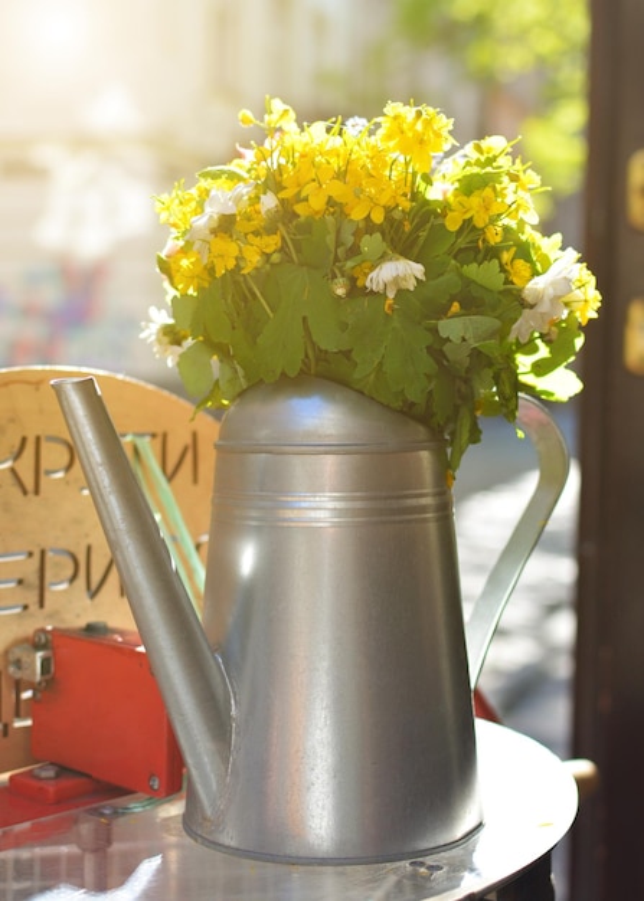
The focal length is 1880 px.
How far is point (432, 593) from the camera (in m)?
1.084
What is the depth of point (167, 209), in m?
1.115
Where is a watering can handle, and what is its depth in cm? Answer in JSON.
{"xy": [523, 530], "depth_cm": 119.4}
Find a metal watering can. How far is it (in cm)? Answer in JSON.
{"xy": [316, 622], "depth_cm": 105.7}
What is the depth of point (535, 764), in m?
1.211
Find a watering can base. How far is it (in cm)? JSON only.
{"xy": [327, 858], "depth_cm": 104.8}
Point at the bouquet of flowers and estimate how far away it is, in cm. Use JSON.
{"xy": [373, 271], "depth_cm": 104.9}
